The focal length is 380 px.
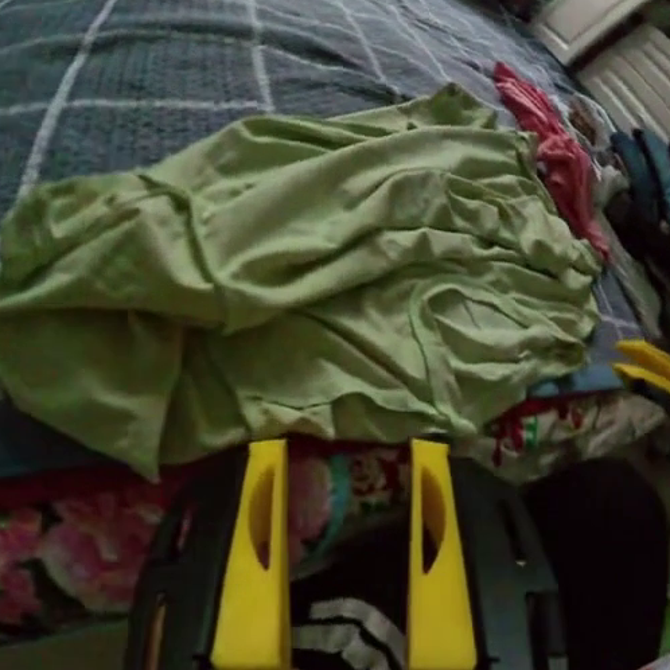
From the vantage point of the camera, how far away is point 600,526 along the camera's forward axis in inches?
12.30

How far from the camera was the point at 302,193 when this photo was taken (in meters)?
0.344

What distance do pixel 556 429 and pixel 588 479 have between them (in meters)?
0.074

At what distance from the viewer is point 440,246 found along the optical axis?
1.349 feet

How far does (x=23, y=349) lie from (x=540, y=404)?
47.0cm

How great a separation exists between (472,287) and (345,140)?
0.714ft

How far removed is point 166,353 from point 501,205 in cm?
51.2

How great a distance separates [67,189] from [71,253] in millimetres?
43

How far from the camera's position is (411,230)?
0.404 metres

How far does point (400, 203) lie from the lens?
0.411 m

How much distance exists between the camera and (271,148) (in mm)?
346

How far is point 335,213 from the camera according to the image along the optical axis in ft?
1.161

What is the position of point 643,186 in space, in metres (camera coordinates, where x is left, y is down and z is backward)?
(-0.741, -0.428, -0.751)

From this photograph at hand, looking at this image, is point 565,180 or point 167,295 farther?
point 565,180

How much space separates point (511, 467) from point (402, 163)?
0.375 m

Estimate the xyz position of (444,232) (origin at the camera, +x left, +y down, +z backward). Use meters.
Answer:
(-0.128, -0.127, -0.447)

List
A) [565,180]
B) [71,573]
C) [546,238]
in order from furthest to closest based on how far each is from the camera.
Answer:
[565,180] → [546,238] → [71,573]

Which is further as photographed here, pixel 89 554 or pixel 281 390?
pixel 281 390

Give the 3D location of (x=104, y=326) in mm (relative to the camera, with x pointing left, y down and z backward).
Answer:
(128, -12, -194)

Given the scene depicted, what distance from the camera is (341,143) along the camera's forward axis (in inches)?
16.33

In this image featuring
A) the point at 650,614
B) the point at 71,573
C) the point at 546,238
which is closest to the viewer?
the point at 71,573

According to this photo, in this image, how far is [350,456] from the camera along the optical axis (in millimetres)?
257

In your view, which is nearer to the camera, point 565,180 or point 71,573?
point 71,573
